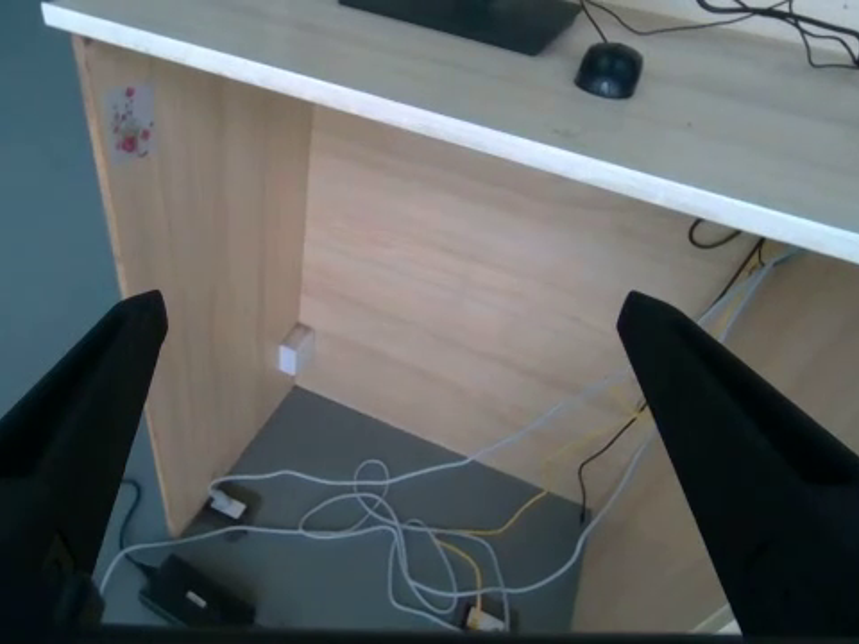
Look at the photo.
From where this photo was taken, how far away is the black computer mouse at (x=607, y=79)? approximately 47.1 cm
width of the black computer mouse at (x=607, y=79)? approximately 4.7 cm
